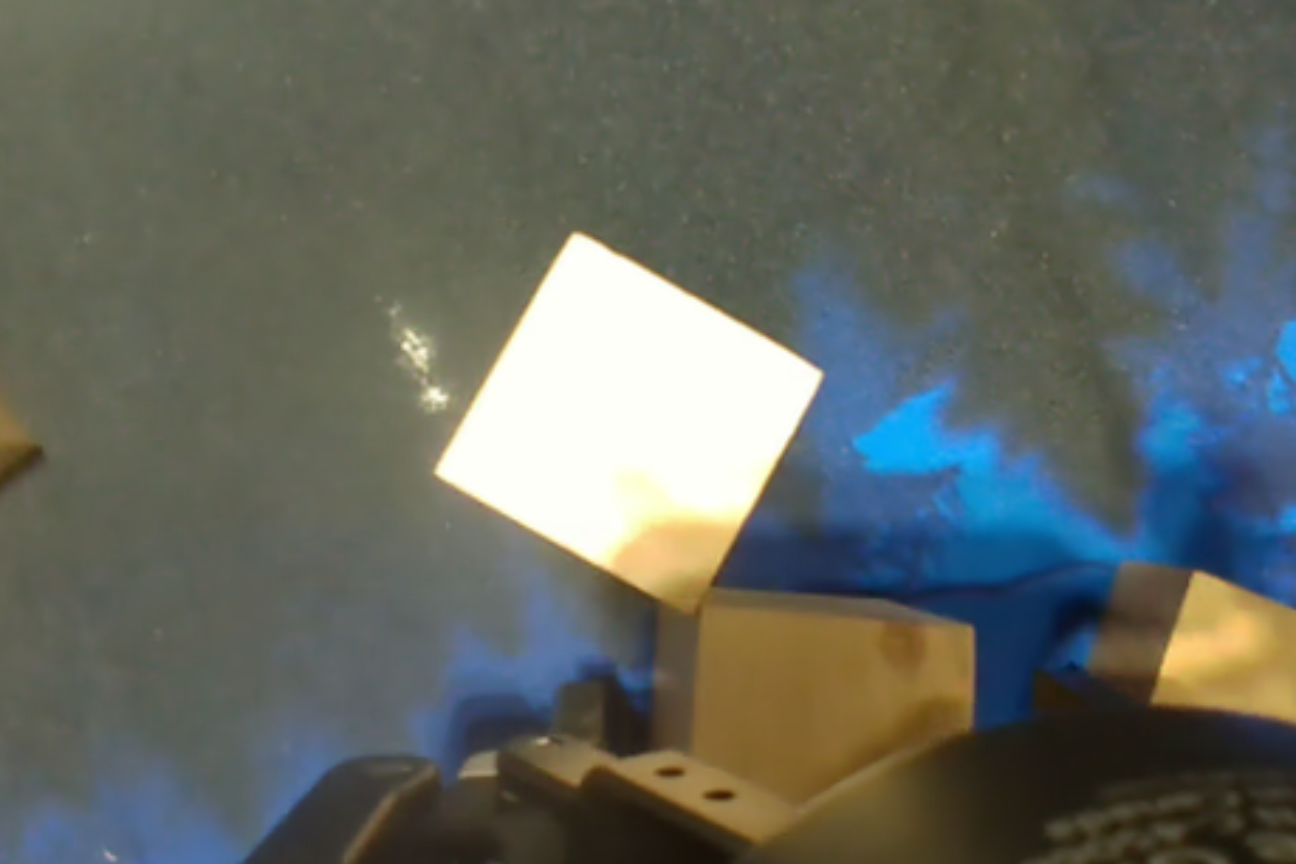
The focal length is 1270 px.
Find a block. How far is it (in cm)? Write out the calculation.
Location: (642, 399)
Edges: (504, 352), (757, 495)
Span in pixels = √((757 - 504)² + (495 - 352)²) = 291 px
Real span ≈ 5.0 cm
Distance from the camera = focal length · real span / span in pixels = 1270 · 5.0 / 291 = 21.8 cm
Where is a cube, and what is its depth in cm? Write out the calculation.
Location: (811, 681)
Edges: (655, 689), (973, 708)
Span in pixels = √((973 - 655)² + (708 - 689)²) = 319 px
Real span ≈ 6.0 cm
Distance from the camera = focal length · real span / span in pixels = 1270 · 6.0 / 319 = 23.9 cm
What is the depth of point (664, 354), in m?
0.218
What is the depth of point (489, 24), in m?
0.269
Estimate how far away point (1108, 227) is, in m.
0.276
